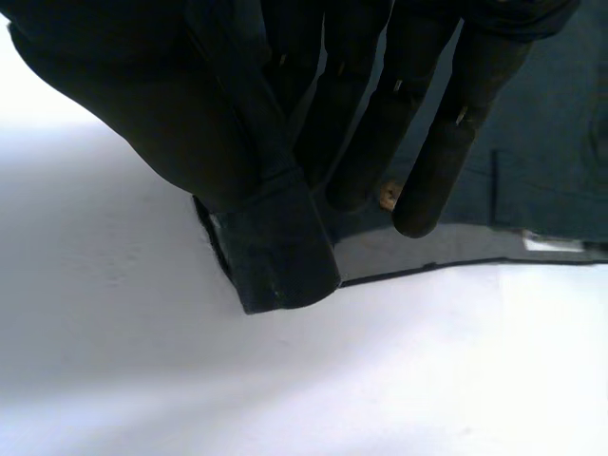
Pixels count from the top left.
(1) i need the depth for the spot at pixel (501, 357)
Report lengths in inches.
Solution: The camera is 12.5 in from the spot at pixel (501, 357).
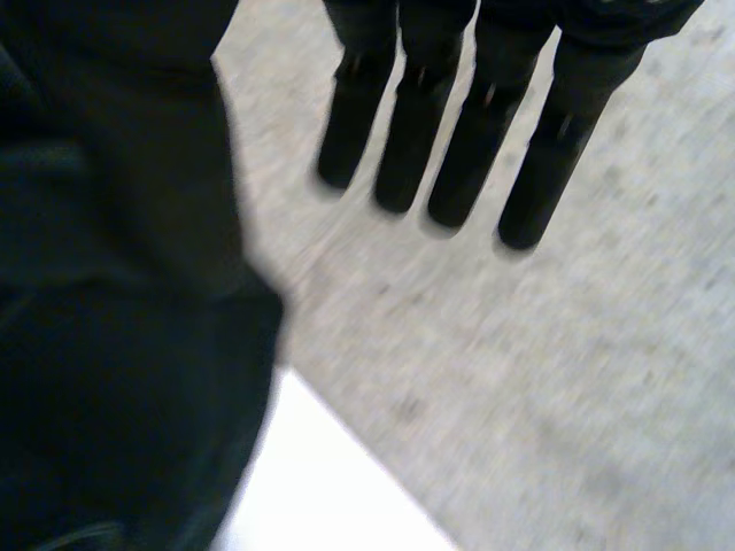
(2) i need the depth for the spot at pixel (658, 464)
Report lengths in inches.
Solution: The camera is 16.6 in from the spot at pixel (658, 464).
